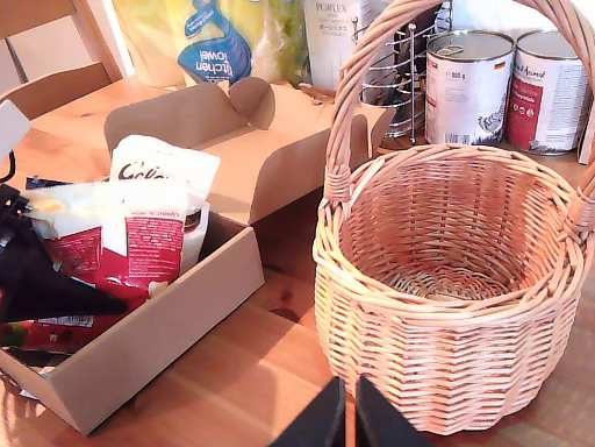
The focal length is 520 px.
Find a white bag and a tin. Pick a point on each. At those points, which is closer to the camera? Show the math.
White bag: pixel (162, 167), depth ≈ 48.9 cm
Tin: pixel (470, 87), depth ≈ 60.4 cm
Compare the depths: 48.9 < 60.4
Closer to the camera: white bag
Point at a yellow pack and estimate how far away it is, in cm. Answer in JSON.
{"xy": [220, 43], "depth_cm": 78.2}
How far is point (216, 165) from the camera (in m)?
0.49
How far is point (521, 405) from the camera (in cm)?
35.7
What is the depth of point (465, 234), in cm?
47.0
